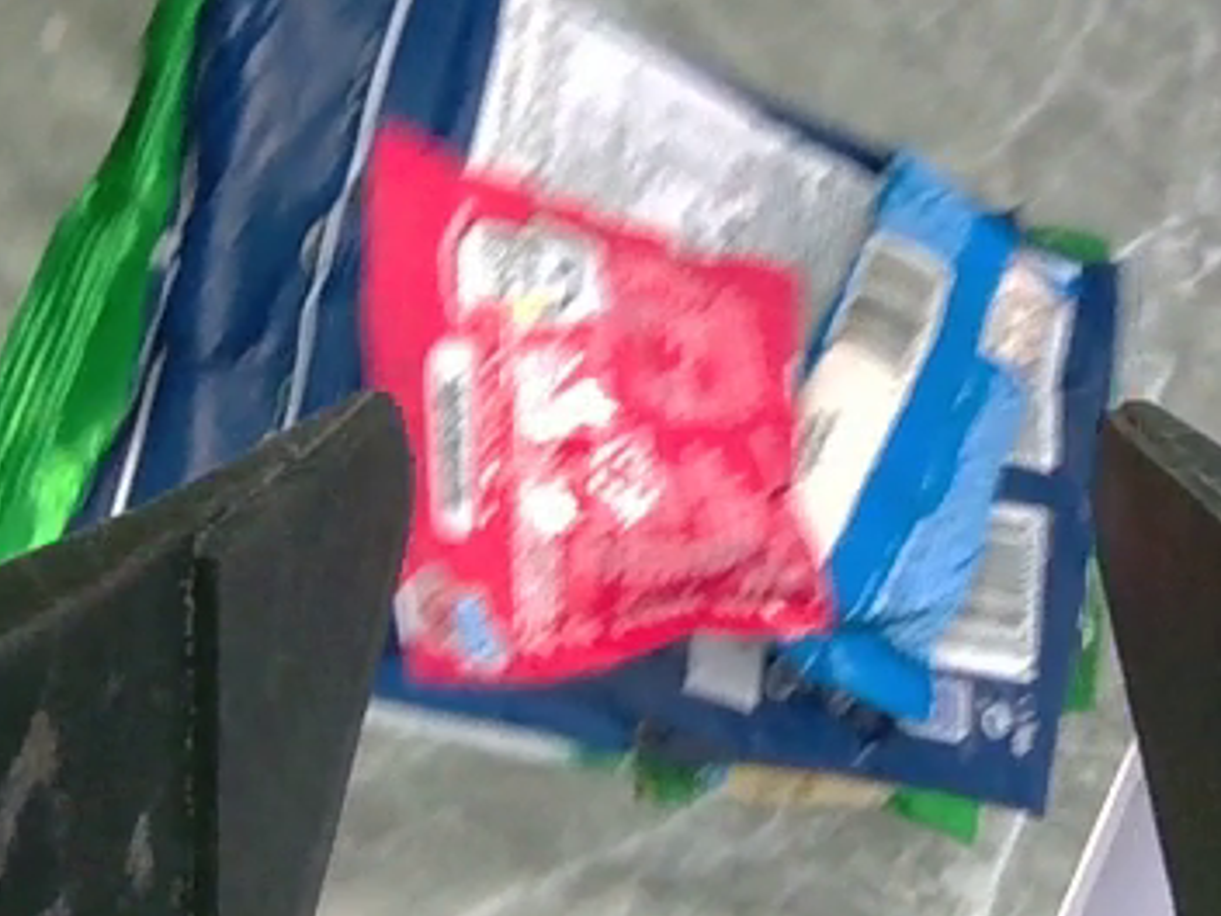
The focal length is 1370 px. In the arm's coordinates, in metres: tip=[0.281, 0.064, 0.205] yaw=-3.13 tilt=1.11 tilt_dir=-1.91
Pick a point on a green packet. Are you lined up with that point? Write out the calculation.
Green packet: at (67, 376)
Going straight down, the gripper lands at: (482, 410)
Offset right in the image ≈ -0.051 m
Offset up in the image ≈ 0.006 m
Image right, in the arm's axes = (cos(yaw), sin(yaw)) = (cos(-3.13), sin(-3.13)) = (-1.000, -0.012)
Image up, in the arm's axes = (-sin(yaw), cos(yaw)) = (0.012, -1.000)
Move = offset right × image right + offset up × image up = -0.051 × (-1.000, -0.012) + 0.006 × (0.012, -1.000) = (0.051, -0.005) m
Goal = tip + move = (0.281, 0.064) + (0.051, -0.005) = (0.332, 0.059) m
Distance to move = √(0.051² + (-0.005)²) = 0.051 m
Lined up (within 0.02 m)? 0.051 ≥ 0.02, so no
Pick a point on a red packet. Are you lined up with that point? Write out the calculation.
Red packet: at (577, 442)
Going straight down, the gripper lands at: (482, 410)
Offset right in the image ≈ 0.017 m
Offset up in the image ≈ -0.005 m
Image right, in the arm's axes = (cos(yaw), sin(yaw)) = (cos(-3.13), sin(-3.13)) = (-1.000, -0.012)
Image up, in the arm's axes = (-sin(yaw), cos(yaw)) = (0.012, -1.000)
Move = offset right × image right + offset up × image up = 0.017 × (-1.000, -0.012) + (-0.005) × (0.012, -1.000) = (-0.017, 0.005) m
Goal = tip + move = (0.281, 0.064) + (-0.017, 0.005) = (0.264, 0.069) m
Distance to move = √((-0.017)² + 0.005²) = 0.018 m
Lined up (within 0.02 m)? 0.018 < 0.02, so yes
